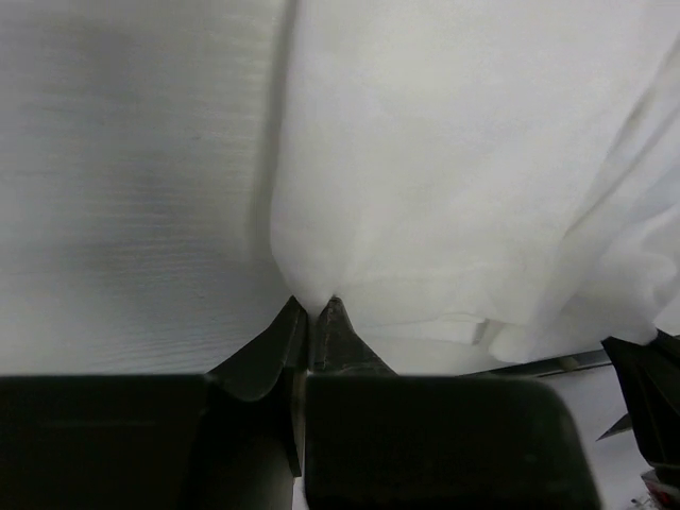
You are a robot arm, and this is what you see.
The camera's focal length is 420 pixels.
The spot at column 191, row 291 appears at a camera distance of 13.6 cm.
The spot at column 672, row 209 appears at a camera distance of 19.5 cm.
The spot at column 578, row 347 appears at a camera distance of 25.3 cm.
The spot at column 154, row 83 appears at a camera distance of 9.9 cm.
